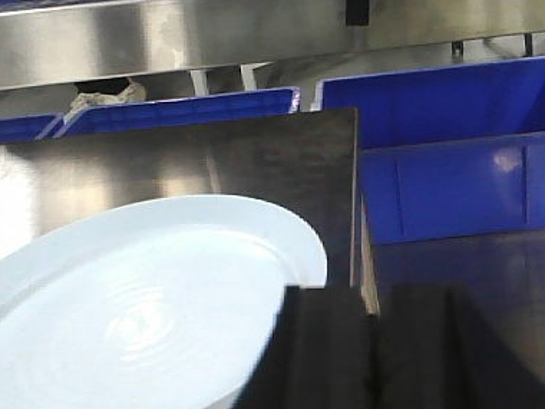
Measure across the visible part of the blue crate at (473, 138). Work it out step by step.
True size ≈ 29.1 cm
Edges: (466, 66), (484, 233)
Apparent size = √((484 - 466)² + (233 - 66)²) = 168 px
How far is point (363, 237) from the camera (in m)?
0.446
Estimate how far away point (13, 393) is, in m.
0.316
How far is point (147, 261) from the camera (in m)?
0.384
